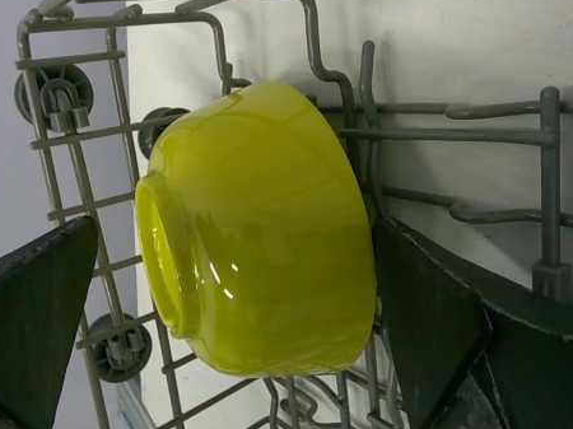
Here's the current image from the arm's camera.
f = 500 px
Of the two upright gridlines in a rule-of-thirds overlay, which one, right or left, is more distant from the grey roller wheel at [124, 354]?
right
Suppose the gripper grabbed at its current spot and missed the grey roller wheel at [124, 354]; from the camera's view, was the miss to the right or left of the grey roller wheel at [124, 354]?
right
